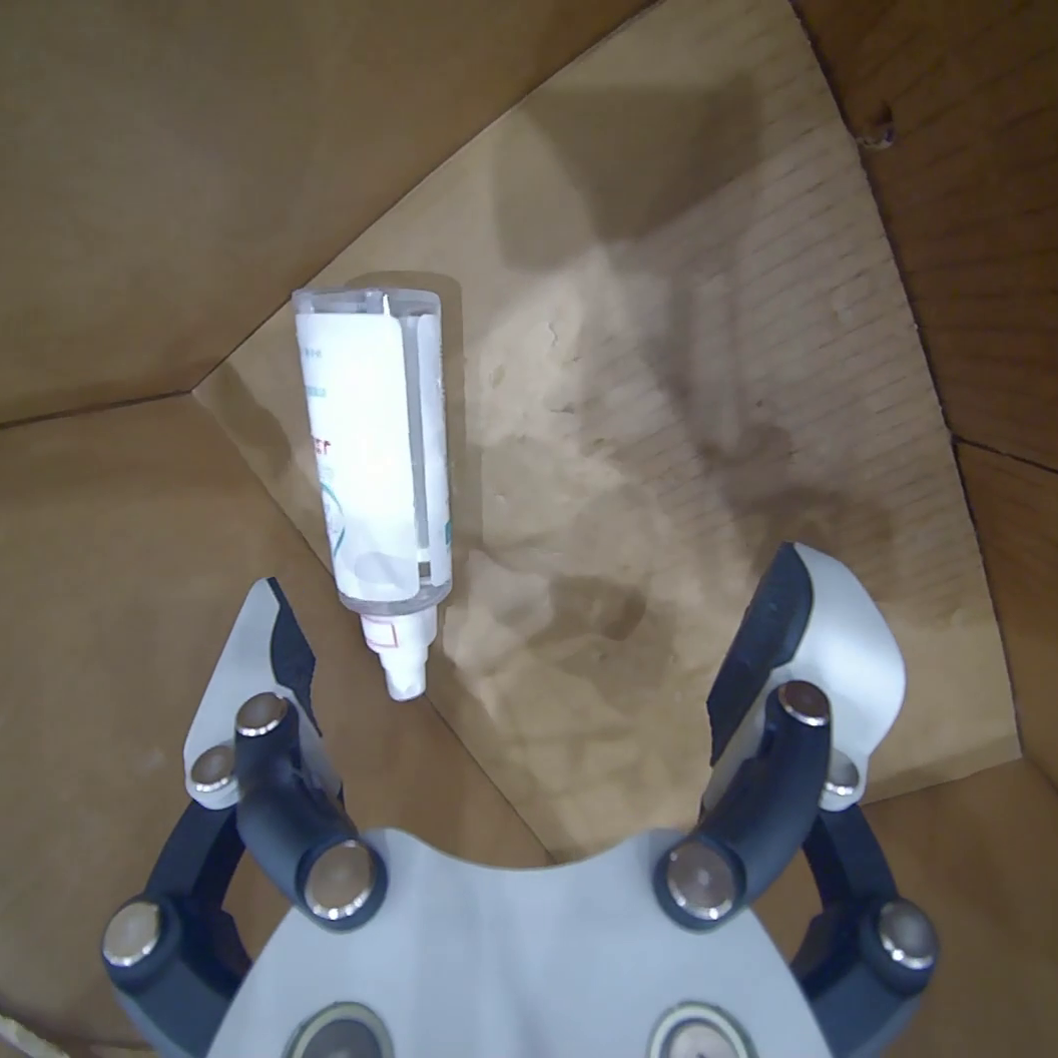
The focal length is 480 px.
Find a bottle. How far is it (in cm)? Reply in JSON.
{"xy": [370, 347], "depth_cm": 12.7}
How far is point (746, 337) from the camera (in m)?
0.143
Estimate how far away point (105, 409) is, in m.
0.144
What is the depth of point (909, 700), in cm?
18.1
